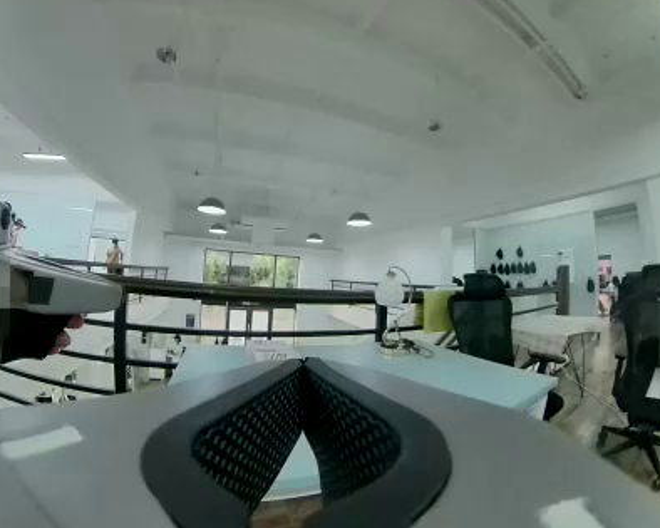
Q: Need to know if the spot at column 151, row 29 is further from the camera than the table at column 456, row 379.
[1] No
[2] Yes
A: 2
Q: Where along the depth axis is the spot at column 138, row 24, counting from the camera?
[1] 4.9ft
[2] 10.4ft
A: 1
Q: Between the spot at column 493, row 282 and the spot at column 257, row 133, which is further from where the shot was taken?
[1] the spot at column 257, row 133
[2] the spot at column 493, row 282
A: 1
